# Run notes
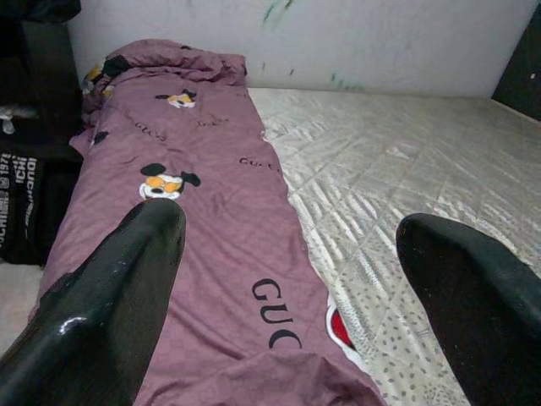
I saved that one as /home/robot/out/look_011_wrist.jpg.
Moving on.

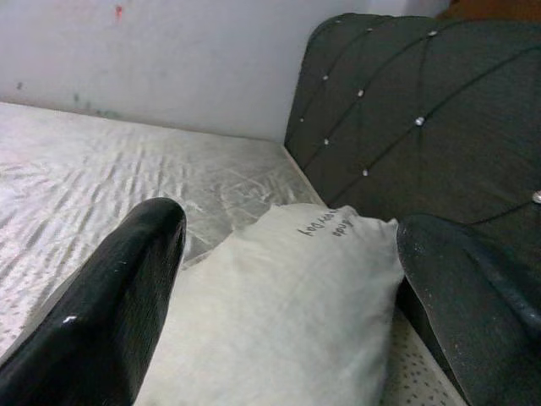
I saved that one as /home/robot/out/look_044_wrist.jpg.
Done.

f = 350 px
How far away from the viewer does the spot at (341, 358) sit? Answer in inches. Approx. 14.4in.
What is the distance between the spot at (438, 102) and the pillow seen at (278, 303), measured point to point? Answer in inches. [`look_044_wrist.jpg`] Approx. 18.3in.
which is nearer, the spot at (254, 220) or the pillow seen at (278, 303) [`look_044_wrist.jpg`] The pillow seen at (278, 303).
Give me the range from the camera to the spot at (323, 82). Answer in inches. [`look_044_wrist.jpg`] Approx. 43.8in.
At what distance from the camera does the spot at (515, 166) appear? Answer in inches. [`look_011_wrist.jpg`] Approx. 40.5in.
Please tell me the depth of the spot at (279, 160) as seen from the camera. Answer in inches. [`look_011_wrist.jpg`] Approx. 34.2in.
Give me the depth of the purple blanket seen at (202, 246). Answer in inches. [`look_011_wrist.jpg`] Approx. 21.9in.
